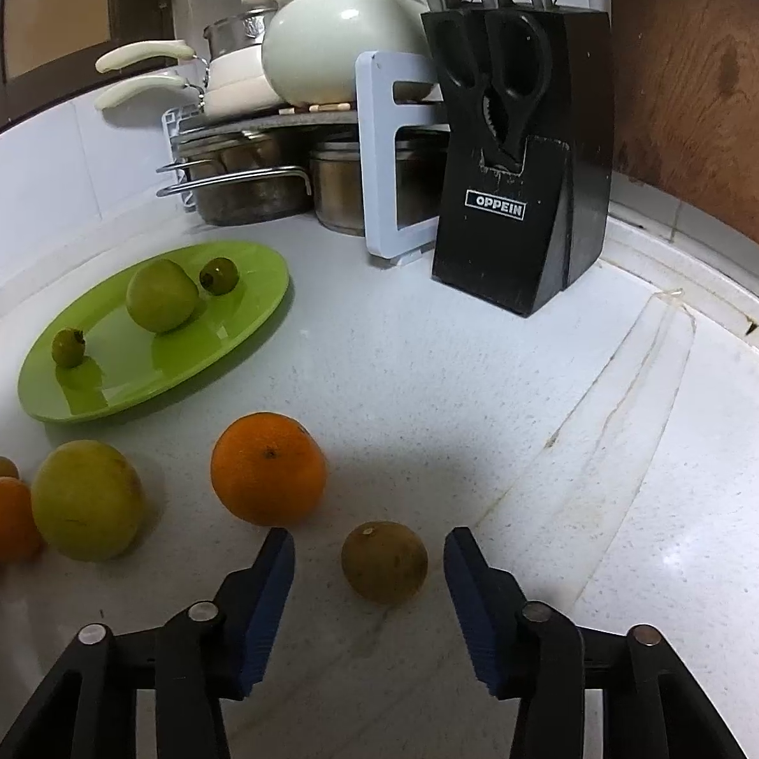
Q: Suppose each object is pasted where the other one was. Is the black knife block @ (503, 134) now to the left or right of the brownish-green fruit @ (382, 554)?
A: left
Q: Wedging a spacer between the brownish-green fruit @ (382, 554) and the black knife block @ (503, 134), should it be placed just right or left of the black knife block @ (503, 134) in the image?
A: left
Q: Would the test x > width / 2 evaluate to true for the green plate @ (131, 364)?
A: no
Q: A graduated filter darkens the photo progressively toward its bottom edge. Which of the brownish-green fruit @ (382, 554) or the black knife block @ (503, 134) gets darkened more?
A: the brownish-green fruit
